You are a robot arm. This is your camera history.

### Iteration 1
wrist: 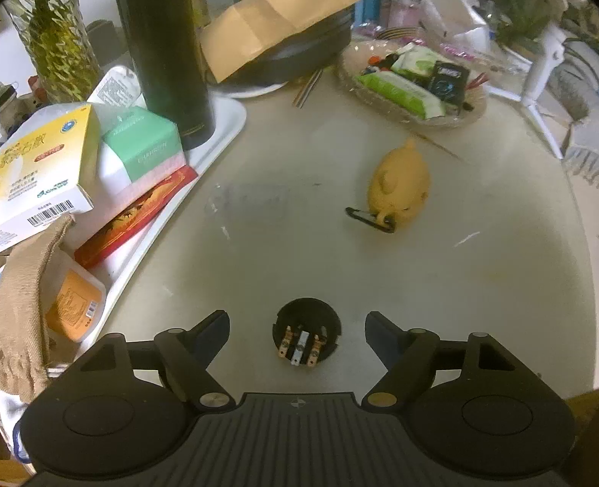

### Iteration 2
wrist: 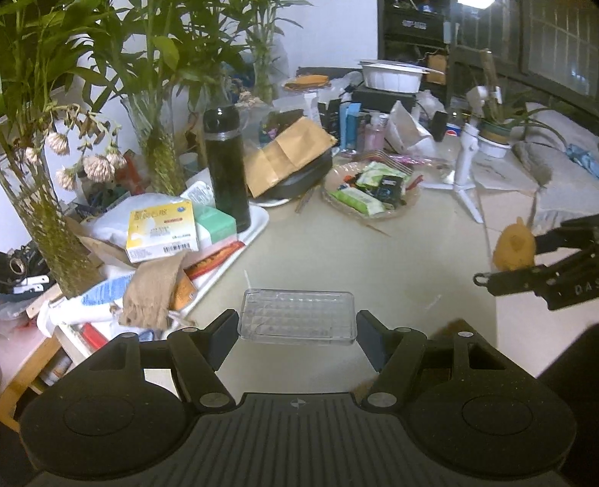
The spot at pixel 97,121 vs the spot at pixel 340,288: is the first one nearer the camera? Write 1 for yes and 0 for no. 1
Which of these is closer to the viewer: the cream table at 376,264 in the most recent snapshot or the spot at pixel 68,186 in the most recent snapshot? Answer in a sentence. Measured from the camera, the closer of the cream table at 376,264 in the most recent snapshot and the spot at pixel 68,186 in the most recent snapshot is the spot at pixel 68,186 in the most recent snapshot.
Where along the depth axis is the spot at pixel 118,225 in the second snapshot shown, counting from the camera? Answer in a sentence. The distance between the lens and the spot at pixel 118,225 in the second snapshot shown is 41.9 cm.
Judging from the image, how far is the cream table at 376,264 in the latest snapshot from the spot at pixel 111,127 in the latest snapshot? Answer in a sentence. The cream table at 376,264 in the latest snapshot and the spot at pixel 111,127 in the latest snapshot sit about 42.8 cm from each other.
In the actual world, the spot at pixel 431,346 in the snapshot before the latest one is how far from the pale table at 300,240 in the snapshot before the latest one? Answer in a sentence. The straight-line distance between the spot at pixel 431,346 in the snapshot before the latest one and the pale table at 300,240 in the snapshot before the latest one is 14.6 cm.
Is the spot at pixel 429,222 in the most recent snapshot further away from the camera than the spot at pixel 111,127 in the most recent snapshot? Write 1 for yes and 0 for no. 1
